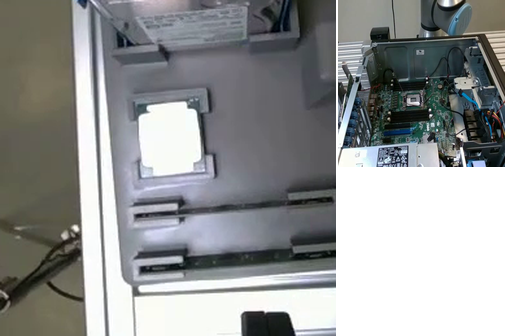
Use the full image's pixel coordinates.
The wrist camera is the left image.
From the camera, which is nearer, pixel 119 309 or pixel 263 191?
pixel 263 191

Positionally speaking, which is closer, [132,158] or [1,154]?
[132,158]

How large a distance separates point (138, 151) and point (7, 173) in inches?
39.11

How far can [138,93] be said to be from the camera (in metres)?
0.366

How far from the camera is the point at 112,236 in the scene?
395 millimetres

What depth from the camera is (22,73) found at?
1.286 m

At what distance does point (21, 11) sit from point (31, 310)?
731 mm

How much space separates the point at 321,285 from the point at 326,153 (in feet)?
0.318

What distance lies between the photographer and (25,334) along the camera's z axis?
4.232ft

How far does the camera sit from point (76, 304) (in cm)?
126.6

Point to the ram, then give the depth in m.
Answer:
[238,257], 0.359 m

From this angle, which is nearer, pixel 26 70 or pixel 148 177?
pixel 148 177

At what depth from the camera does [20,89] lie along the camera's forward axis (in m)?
1.288

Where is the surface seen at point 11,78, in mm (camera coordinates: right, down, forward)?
(-383, -222, 1292)

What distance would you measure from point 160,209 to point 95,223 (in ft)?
0.205

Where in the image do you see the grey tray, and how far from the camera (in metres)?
(254,115), 0.363 metres

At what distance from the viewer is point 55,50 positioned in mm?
1271

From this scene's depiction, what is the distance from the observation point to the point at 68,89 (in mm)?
1266

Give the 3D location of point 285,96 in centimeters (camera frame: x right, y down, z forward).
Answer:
(8.5, -5.1, 35.9)
